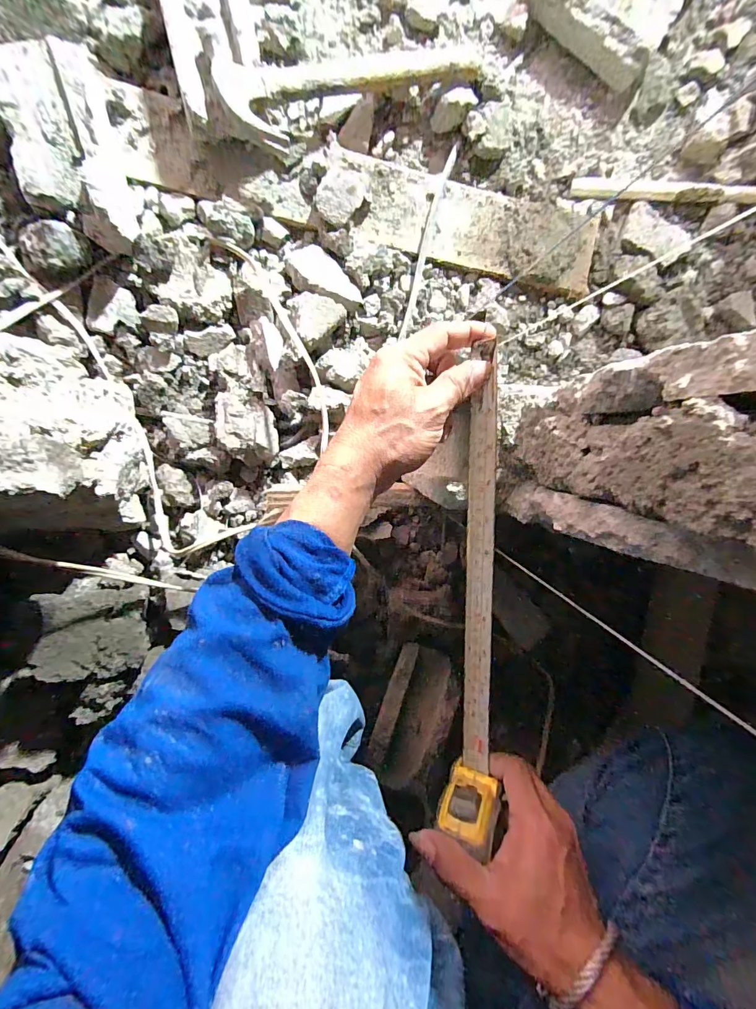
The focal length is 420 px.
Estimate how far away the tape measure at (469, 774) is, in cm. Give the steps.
Opposite edges: (493, 343), (453, 838)
True span ≈ 35.6 cm
Span in the image = √((493 - 453)² + (838 - 343)²) = 497 px
Depth = focal length × true span / span in the image = 420 × 35.6 / 497 = 30.1 cm
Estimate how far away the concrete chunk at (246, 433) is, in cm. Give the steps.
Opposite edges: (247, 397), (247, 465)
True span ≈ 8.7 cm
Span in the image = 465 - 397 = 68 px
Depth = focal length × true span / span in the image = 420 × 8.7 / 68 = 53.7 cm
